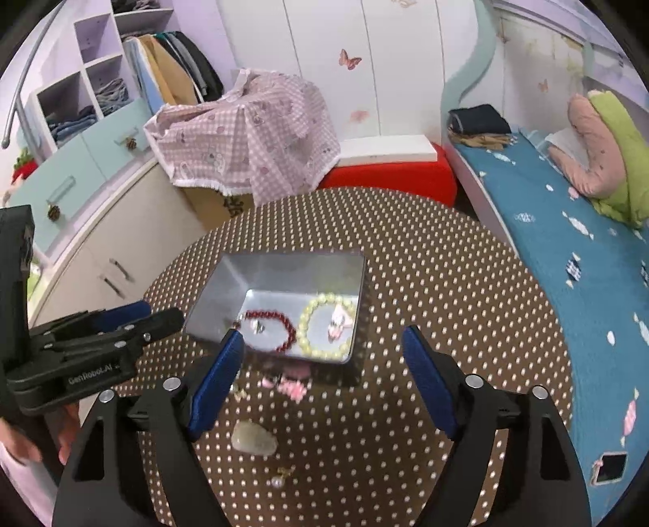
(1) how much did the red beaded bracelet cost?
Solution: Can't tell from a photo.
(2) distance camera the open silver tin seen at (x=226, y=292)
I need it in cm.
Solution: Around 25.1 cm
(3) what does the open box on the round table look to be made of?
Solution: It looks like grey metal.
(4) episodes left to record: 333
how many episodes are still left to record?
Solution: There are 333 episodes left to record.
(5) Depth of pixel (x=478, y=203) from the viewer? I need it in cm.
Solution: Around 89.9 cm
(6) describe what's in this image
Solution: A robot gripper with blue-lined fingers is over a polka-dot round table with an open box of bracelets, in a bedroom with shelves and a bed.
